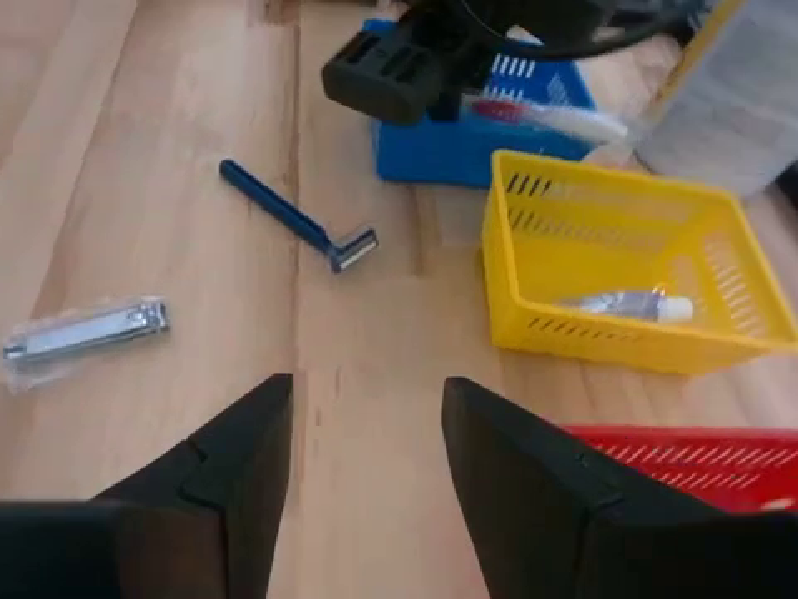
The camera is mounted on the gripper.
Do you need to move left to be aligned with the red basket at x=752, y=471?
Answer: No.
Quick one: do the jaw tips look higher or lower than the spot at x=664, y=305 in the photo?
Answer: In the photo, the jaw tips appear lower than the spot at x=664, y=305.
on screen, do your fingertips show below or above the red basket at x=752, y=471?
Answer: In the shot, the fingertips are above the red basket at x=752, y=471.
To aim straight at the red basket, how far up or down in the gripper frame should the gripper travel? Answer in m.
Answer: Roughly 0.108 m down.
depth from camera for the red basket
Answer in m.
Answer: Maybe 0.253 m.
